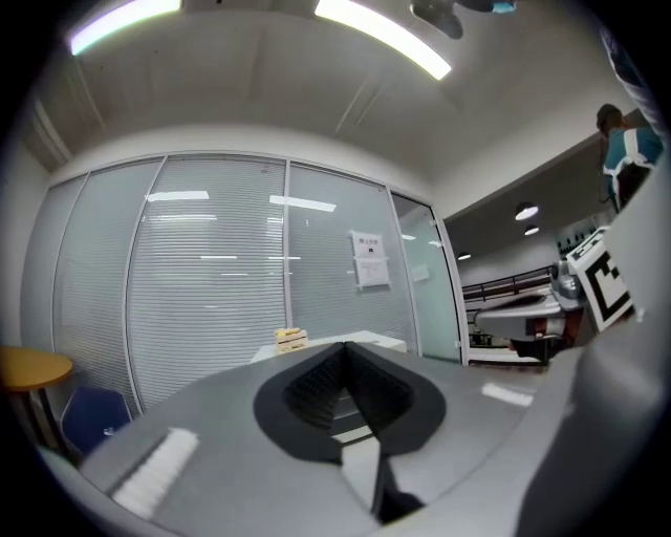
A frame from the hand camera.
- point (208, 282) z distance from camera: 0.8 m.
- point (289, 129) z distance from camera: 1.3 m.
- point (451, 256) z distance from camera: 1.9 m.
